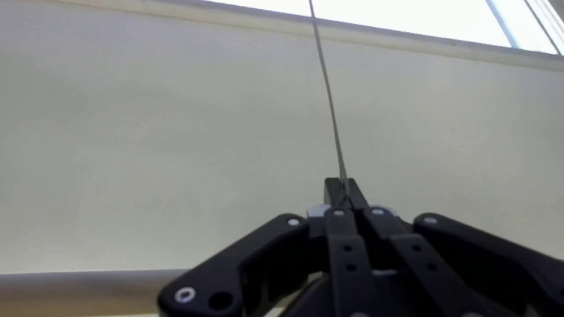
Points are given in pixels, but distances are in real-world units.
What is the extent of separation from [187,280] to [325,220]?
0.056 metres

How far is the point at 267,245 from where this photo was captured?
106 mm

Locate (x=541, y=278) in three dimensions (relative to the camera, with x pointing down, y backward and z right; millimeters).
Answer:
(34, -92, 73)

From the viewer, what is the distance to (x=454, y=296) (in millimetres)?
76

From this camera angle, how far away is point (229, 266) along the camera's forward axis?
0.316ft

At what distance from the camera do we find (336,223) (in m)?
0.121

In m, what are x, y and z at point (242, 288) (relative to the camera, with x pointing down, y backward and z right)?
(0.037, -0.094, -0.012)

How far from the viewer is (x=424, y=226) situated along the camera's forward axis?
11.8 centimetres

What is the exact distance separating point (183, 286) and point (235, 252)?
20mm

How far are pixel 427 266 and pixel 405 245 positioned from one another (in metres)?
0.011

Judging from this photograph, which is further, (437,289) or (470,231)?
(470,231)

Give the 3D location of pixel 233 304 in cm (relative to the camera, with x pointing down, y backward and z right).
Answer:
(3.8, -8.6, -1.3)

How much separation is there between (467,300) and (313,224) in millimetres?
63

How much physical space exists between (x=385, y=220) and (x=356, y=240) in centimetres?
2.6

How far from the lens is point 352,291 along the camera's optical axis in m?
0.078

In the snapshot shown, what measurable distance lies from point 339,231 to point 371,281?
0.101ft

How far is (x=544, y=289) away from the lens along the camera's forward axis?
0.089 m

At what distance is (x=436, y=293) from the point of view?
78 mm

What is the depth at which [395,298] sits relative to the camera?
86 millimetres
